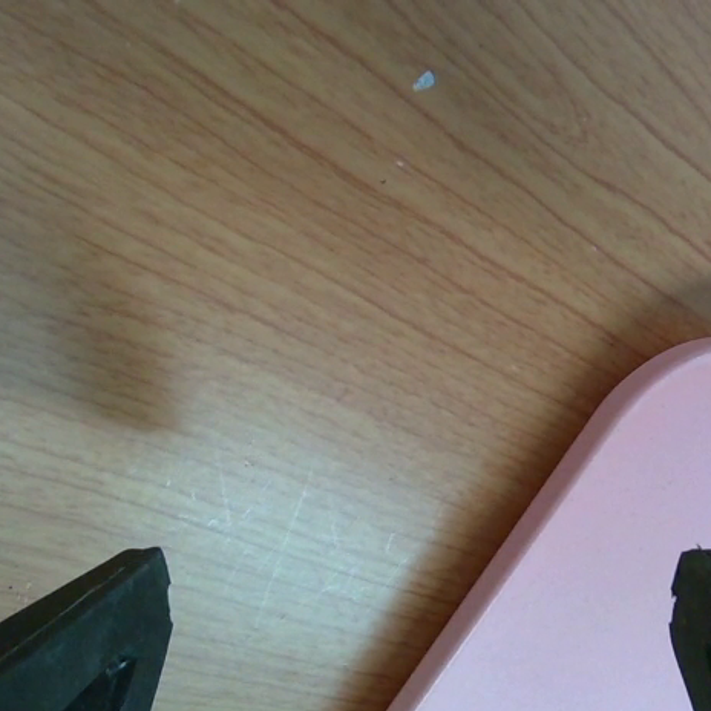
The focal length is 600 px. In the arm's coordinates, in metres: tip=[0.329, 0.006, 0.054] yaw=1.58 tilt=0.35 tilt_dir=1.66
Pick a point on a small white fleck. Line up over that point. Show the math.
Small white fleck: pixel (428, 77)
Spot straight below the gripper: (356, 457)
Error right in the image ≈ 0.016 m
Error up in the image ≈ 0.076 m
Image right, in the arm's axes = (cos(yaw), sin(yaw)) = (cos(1.58), sin(1.58)) = (-0.009, 1.000)
Image up, in the arm's axes = (-sin(yaw), cos(yaw)) = (-1.000, -0.009)
Move = error right * image right + error up * image up = 0.016 * (-0.009, 1.000) + 0.076 * (-1.000, -0.009) = (-0.076, 0.015) m
Goal = tip + move = (0.329, 0.006) + (-0.076, 0.015) = (0.253, 0.021) m
Length of the move = sqrt((-0.076)^2 + 0.015^2) = 0.077 m
Lined up already (within 0.02 m)? 0.077 >= 0.02, so no
